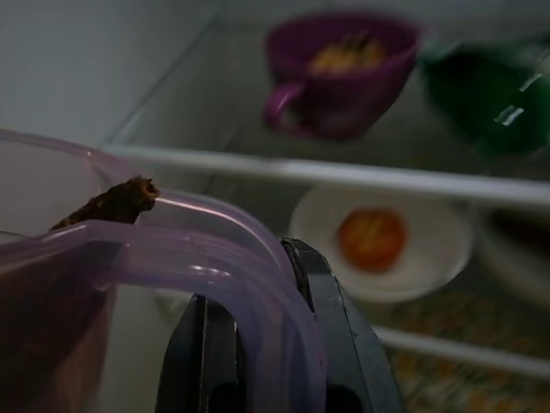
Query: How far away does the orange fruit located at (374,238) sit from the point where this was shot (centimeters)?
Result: That's 38.9 centimeters.
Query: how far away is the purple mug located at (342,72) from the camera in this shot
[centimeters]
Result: Looks like 25.4 centimeters.
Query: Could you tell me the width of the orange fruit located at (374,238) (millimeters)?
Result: Best guess: 58 millimeters.
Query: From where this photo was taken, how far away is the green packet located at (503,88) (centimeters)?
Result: Around 25.5 centimeters.
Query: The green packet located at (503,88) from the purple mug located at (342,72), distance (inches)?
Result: Somewhere around 3.8 inches.
